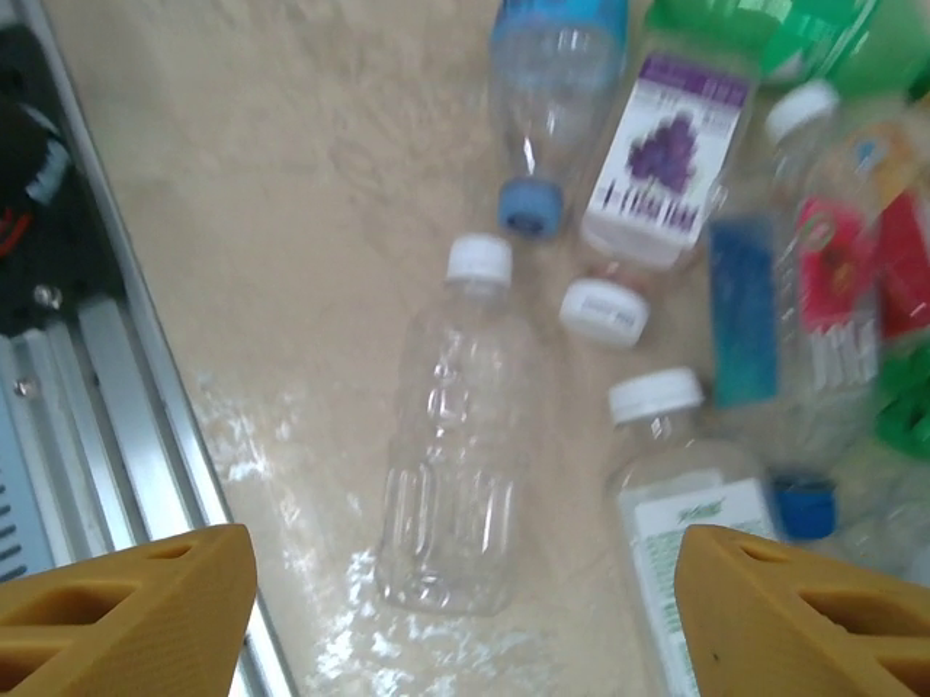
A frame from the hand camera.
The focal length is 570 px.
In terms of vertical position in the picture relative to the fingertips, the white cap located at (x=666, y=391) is further up.
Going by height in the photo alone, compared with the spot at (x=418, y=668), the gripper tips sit higher.
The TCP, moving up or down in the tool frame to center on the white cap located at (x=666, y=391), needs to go 6 cm down.
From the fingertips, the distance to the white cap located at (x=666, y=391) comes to 18 cm.
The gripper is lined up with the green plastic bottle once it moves 19 cm to the right and 8 cm up.
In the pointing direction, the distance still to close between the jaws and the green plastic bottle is 24 cm.
